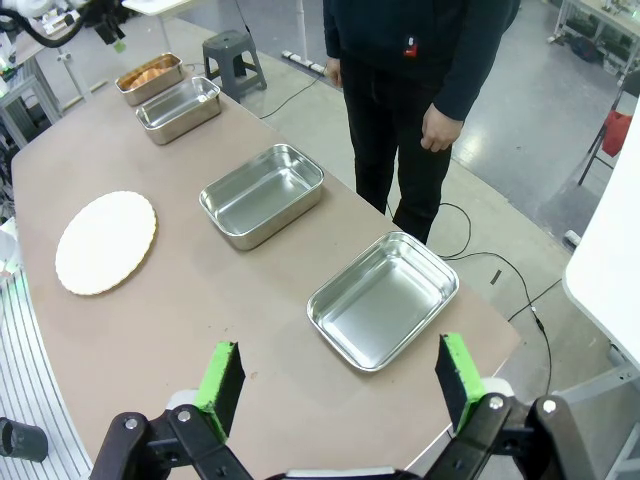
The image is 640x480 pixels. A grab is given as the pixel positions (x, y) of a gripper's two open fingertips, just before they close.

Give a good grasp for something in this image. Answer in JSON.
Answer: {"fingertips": [[420, 313], [441, 325]]}

